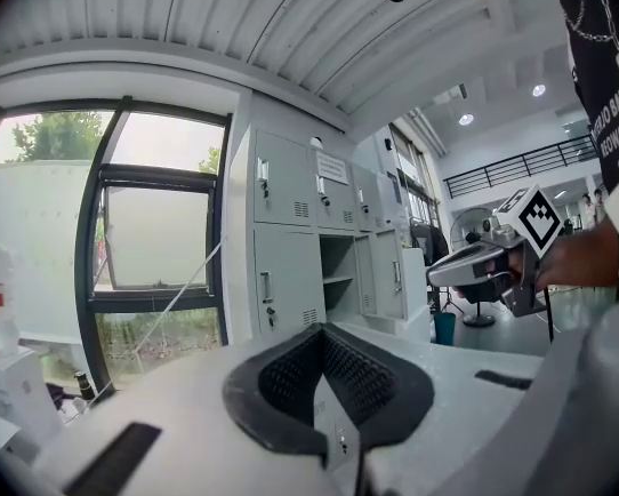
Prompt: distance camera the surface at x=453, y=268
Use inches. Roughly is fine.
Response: 7 in.

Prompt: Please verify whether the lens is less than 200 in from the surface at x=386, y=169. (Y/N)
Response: Y.

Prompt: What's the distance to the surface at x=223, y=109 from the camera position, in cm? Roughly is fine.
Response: 118 cm.

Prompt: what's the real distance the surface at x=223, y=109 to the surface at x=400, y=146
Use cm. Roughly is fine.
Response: 437 cm.

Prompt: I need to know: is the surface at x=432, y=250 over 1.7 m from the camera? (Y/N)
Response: Y.

